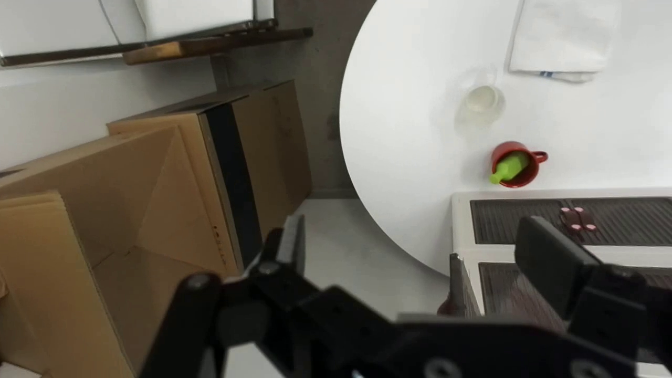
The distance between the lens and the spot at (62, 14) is ninety-seven centimetres.
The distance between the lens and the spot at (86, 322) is sixty-two centimetres.
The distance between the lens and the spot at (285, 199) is one hundred sixty-eight centimetres.
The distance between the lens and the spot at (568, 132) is eighty-three centimetres.
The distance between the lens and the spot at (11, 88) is eighty-five centimetres.
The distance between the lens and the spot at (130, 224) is ninety-four centimetres.
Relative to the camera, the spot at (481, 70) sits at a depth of eighty centimetres.
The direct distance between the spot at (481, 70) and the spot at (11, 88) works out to one hundred two centimetres.
